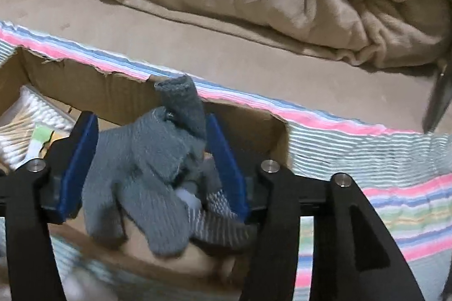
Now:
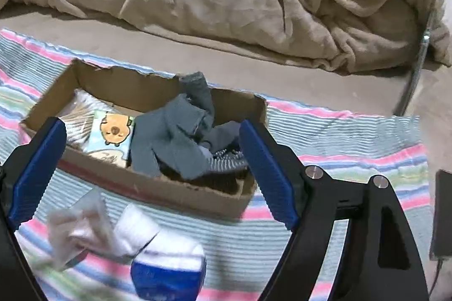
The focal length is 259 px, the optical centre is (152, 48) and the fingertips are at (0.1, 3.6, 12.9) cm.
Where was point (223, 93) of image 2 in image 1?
[224, 109]
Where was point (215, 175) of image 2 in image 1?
[201, 244]
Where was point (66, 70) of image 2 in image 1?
[8, 61]
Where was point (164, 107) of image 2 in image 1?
[133, 127]
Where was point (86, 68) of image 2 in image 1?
[33, 60]
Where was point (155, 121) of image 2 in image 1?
[118, 146]
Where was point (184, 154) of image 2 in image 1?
[157, 206]
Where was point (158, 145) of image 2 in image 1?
[121, 183]
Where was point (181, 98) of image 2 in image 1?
[156, 116]
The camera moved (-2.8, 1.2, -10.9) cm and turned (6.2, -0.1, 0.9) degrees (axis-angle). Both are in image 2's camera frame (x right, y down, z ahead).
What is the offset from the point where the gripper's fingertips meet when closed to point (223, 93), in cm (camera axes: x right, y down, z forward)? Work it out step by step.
In image 1: (224, 109)
Lens distortion: small
Without the rotation = (224, 109) rotated by (-6.2, 0.1, -0.9) degrees = (228, 138)
Shift in y = 138 - 93 = 45 px
Pixels from centre = 138 - 48 = 90 px
Depth = (focal length * move down - pixels from centre * move ahead) / shift = (259 * 1.2 - 90 * (-10.9)) / 45 = (310.8 - (-981)) / 45 = 1291.8 / 45 = 28.7 cm
Right of the camera ≈ 8.2 cm
Down from the camera ≈ 5.1 cm
From the fingertips = (right, down, depth) - fingertips = (8.2, 5.1, 28.7) - (0.1, 3.6, 12.9) = (8.1, 1.5, 15.8) cm
Between the fingers? no
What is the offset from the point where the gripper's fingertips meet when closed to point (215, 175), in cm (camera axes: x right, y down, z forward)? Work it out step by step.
In image 1: (201, 244)
Lens distortion: too large to triangulate
Depth ≈ 24.1 cm
Right of the camera ≈ 6.6 cm
Down from the camera ≈ 13.2 cm
From the fingertips = (right, down, depth) - fingertips = (6.6, 13.2, 24.1) - (0.1, 3.6, 12.9) = (6.5, 9.6, 11.2) cm
Between the fingers? no
